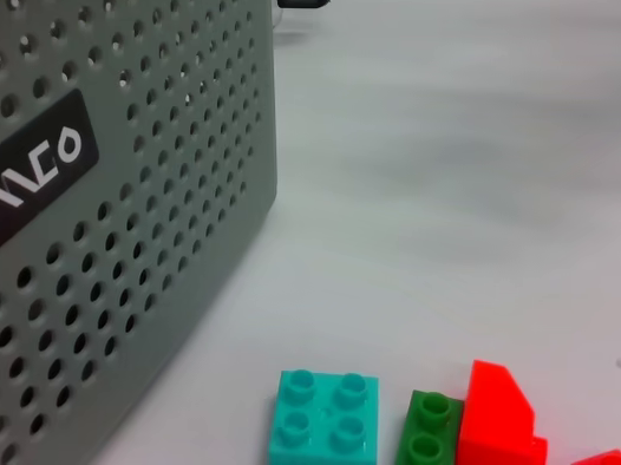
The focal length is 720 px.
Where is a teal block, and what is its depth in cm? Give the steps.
Position in the image: (325, 424)
Opposite edges: (274, 416), (376, 419)
Size in the image = sqrt((376 - 274)^2 + (419 - 416)^2) = 102 px
Actual size ≈ 3.1 cm
Distance = focal length * actual size / size in the image = 720 * 3.1 / 102 = 21.9 cm
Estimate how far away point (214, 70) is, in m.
0.242
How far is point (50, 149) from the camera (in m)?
0.173
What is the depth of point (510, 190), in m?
0.330
